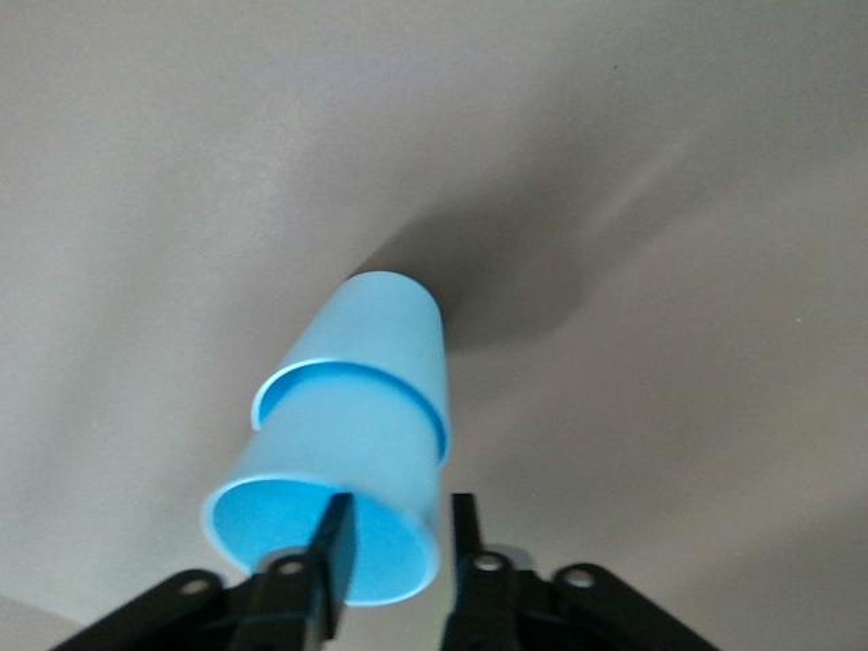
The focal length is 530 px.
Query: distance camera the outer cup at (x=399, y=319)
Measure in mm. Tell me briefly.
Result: It's roughly 209mm from the lens.
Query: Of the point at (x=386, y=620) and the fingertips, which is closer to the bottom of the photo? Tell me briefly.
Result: The point at (x=386, y=620) is closer to the bottom edge than the fingertips.
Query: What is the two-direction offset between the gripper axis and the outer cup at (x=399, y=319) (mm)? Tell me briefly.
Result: Just 4mm to the left and 57mm up.
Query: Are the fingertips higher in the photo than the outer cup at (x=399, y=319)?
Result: No.
